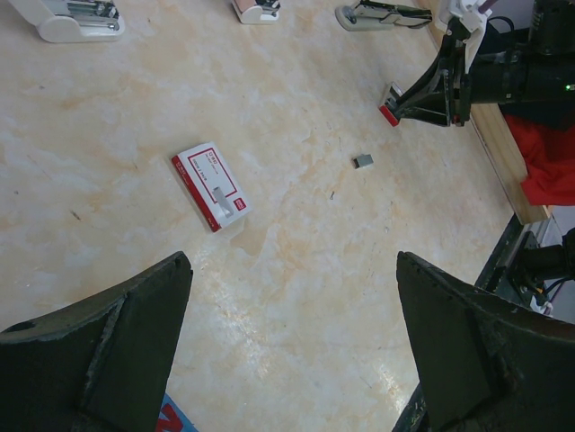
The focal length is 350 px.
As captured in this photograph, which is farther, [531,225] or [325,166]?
[531,225]

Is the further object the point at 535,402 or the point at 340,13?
the point at 340,13

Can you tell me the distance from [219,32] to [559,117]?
63.8cm

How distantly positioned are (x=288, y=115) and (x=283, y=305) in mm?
203

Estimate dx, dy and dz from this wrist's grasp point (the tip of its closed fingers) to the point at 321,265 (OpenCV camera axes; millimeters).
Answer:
(29, 30, 207)

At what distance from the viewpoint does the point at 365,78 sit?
1.662ft

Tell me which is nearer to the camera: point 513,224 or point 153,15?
point 153,15

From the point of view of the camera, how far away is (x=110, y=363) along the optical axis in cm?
8.6

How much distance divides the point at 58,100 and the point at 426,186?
47.0 centimetres

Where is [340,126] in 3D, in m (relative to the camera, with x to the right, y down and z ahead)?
(0.061, -0.113, 0.439)

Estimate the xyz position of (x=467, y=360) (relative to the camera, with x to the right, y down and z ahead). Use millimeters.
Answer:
(44, 36, 87)

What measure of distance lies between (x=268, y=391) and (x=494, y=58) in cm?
42.5

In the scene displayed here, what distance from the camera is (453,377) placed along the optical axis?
3.77 inches

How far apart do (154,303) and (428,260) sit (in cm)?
43.8

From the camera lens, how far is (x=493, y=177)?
0.721m

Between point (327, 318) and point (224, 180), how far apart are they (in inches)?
6.50

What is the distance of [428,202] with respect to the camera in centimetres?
52.4

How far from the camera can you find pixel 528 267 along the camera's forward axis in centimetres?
65.7

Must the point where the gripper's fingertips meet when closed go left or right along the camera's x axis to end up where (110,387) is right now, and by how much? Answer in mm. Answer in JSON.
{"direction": "left", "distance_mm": 46}

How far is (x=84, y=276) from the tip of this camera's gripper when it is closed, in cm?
15.5

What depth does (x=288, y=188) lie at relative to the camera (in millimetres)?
356

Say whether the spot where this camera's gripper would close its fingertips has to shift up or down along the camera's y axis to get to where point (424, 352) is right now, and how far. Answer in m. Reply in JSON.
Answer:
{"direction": "down", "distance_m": 0.026}

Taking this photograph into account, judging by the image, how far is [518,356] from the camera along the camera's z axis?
0.067 meters

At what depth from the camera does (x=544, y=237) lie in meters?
0.830

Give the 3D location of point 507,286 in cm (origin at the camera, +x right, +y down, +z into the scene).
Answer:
(37.7, 12.3, 60.9)

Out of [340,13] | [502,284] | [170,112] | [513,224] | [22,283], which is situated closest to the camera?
[22,283]

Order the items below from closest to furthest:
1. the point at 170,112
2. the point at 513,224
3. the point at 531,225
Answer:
the point at 170,112 → the point at 513,224 → the point at 531,225
